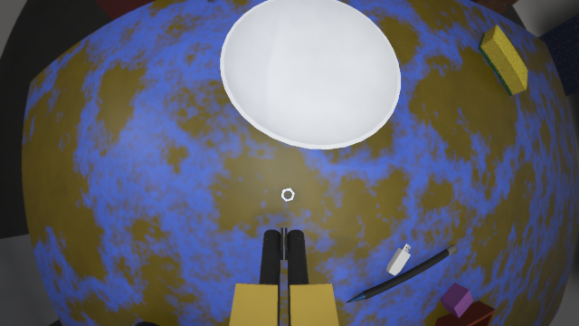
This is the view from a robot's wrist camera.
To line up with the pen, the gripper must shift right.
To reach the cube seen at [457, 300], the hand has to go right.
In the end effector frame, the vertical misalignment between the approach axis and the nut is 0.003 m up.
